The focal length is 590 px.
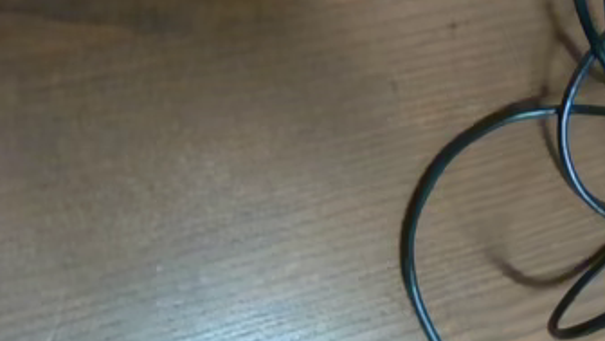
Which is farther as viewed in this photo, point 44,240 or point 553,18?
point 553,18

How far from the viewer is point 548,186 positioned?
25.9 cm

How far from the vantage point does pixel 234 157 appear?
0.754 ft

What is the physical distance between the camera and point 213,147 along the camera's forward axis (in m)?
0.23

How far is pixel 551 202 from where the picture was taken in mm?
260

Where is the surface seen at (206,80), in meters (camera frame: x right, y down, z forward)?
(-0.035, -0.033, 0.229)

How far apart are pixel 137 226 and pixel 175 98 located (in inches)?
1.91

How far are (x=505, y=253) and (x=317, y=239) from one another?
88 millimetres

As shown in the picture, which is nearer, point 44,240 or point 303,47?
point 44,240

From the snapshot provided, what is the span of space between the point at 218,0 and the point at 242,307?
0.12 meters

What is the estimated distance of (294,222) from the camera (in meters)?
0.23

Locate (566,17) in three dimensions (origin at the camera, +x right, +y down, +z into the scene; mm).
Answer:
(123, -72, 264)

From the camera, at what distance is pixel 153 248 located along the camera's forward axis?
222 mm

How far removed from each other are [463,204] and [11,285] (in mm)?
175

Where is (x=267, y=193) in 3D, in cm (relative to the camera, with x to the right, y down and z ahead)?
(-1.3, 0.9, 23.2)

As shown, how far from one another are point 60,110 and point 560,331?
0.752ft

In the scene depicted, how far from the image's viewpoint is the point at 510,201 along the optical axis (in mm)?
255

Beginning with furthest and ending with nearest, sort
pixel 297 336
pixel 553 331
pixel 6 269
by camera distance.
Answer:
pixel 553 331, pixel 297 336, pixel 6 269

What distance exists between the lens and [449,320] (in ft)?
0.81

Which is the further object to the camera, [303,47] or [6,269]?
[303,47]

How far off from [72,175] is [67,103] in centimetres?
2.5

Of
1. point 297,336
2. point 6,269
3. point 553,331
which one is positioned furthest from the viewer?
point 553,331

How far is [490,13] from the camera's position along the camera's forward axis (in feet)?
0.84
